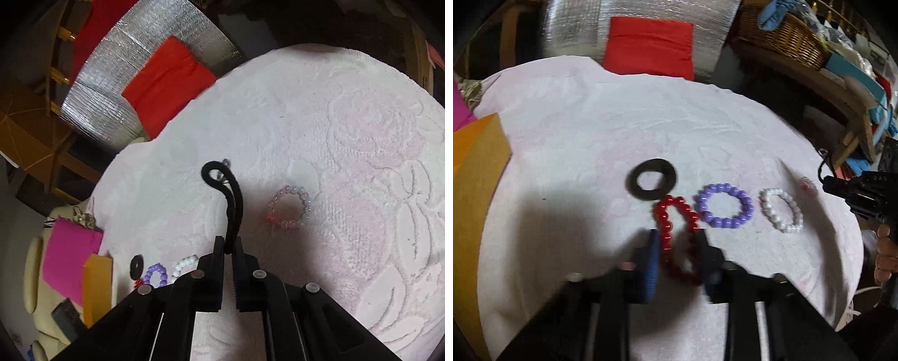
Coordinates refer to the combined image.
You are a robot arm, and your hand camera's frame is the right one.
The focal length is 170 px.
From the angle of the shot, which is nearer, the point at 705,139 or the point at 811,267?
the point at 811,267

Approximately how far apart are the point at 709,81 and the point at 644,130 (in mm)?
893

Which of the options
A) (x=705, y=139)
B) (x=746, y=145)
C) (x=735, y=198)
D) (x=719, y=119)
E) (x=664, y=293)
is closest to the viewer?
(x=664, y=293)

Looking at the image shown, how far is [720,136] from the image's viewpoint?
0.242 meters

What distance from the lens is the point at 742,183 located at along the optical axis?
185mm

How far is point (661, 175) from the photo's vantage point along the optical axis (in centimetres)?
16.6

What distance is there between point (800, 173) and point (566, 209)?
35.6cm

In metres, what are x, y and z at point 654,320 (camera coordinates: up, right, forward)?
(-0.084, -0.014, 0.087)

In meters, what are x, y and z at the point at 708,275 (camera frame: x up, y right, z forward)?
(-0.042, 0.017, 0.077)

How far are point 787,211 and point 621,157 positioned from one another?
0.670ft

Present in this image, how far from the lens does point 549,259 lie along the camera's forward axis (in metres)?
0.093

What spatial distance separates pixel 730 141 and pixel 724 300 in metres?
0.219

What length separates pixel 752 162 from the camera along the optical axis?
0.720ft

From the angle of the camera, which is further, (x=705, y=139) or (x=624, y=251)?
(x=705, y=139)

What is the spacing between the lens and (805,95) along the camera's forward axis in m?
0.581

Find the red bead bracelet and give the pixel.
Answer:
(675, 236)

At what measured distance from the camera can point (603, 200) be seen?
0.446 feet

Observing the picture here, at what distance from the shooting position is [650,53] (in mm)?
518
